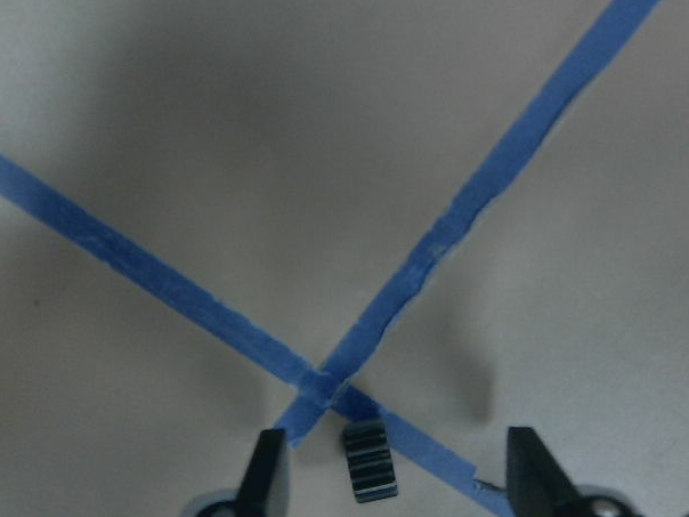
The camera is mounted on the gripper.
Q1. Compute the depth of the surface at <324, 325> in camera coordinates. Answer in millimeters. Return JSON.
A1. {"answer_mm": 153}

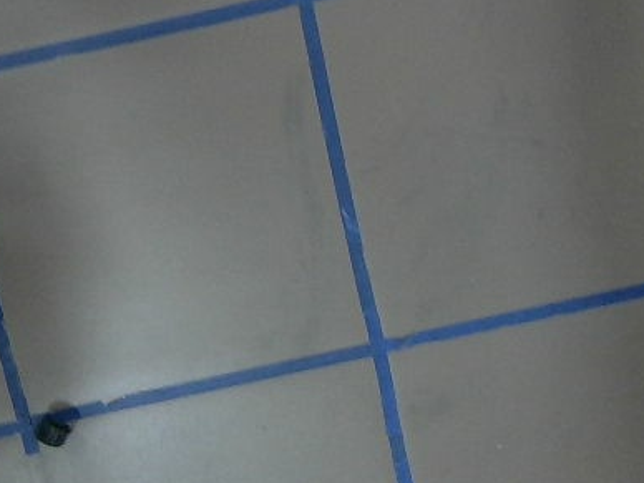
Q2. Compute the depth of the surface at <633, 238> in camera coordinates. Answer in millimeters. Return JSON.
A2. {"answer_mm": 518}

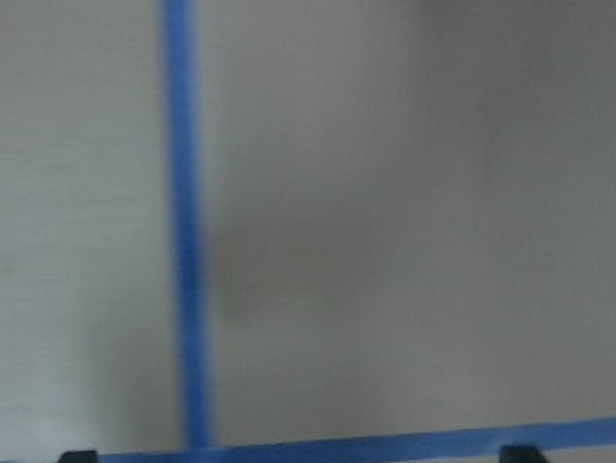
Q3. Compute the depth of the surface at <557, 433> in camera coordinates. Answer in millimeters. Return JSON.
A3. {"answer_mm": 270}

